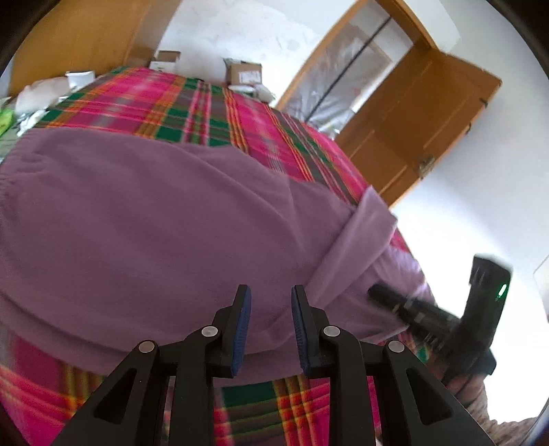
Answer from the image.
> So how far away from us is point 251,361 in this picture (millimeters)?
121 millimeters
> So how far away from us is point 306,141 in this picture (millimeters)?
490 millimeters
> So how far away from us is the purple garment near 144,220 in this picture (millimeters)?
132 millimeters
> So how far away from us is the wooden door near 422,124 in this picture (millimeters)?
1114 millimeters
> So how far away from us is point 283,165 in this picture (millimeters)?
330 millimeters
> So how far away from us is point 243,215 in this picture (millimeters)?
181 millimeters
